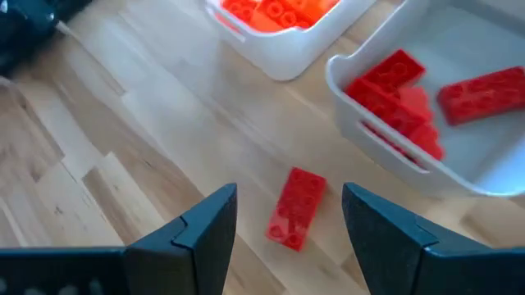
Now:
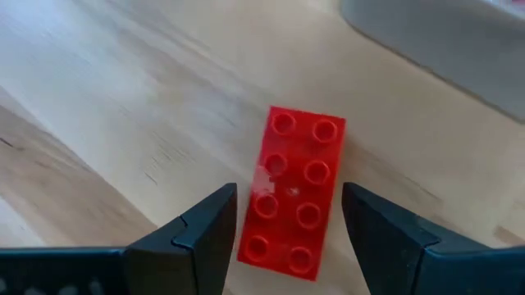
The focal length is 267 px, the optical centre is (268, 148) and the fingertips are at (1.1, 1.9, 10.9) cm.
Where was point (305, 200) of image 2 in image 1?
[300, 212]
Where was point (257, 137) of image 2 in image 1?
[283, 180]
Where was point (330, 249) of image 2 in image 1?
[309, 239]
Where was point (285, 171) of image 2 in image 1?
[293, 198]
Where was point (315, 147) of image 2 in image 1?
[309, 189]
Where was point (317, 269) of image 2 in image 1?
[300, 245]
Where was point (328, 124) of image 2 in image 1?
[317, 180]
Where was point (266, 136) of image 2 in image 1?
[287, 181]
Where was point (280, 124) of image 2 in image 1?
[295, 176]
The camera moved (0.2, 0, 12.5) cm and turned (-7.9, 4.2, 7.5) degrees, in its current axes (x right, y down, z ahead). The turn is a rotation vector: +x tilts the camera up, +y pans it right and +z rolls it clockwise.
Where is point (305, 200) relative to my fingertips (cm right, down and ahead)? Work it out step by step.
Match in image 1: (300, 212)
Lens distortion: small
Corrected for the turn = (300, 212) rotated by (7.9, -4.2, -7.5) degrees = (285, 171)
Shift in y = 171 - 200 = -29 px
Pixels from centre = 171 - 148 = 23 px
Depth = (focal length * move down - pixels from centre * move ahead) / shift = (267 * 0 - 23 * 12.5) / (-29) = (0 - 287.5) / (-29) = -287.5 / (-29) = 9.9 cm
Right of the camera = (x - centre x) * depth / focal length = (305 - 268) * 9.9 / 267 = 1.4 cm
Down from the camera = (y - centre y) * depth / focal length = (200 - 148) * 9.9 / 267 = 1.9 cm
From the fingertips = (right, down, depth) - fingertips = (1.4, 1.9, 9.9) - (1.1, 1.9, 10.9) = (0.3, 0.0, -1.0) cm
Between the fingers? yes
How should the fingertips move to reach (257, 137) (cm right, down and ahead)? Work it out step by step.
Match in image 1: (283, 180)
Lens distortion: small
Corrected for the turn = (283, 180) rotated by (7.9, -4.2, -7.5) degrees = (265, 142)
Shift in x = 265 - 257 = 8 px, too small to triangulate
Estimated depth ≈ 13.1 cm
Right of the camera = (x - centre x) * depth / focal length = (257 - 268) * 13.1 / 267 = -0.5 cm
Down from the camera = (y - centre y) * depth / focal length = (137 - 148) * 13.1 / 267 = -0.5 cm
From the fingertips = (right, down, depth) - fingertips = (-0.5, -0.5, 13.1) - (1.1, 1.9, 10.9) = (-1.6, -2.4, 2.2) cm
Between the fingers? no
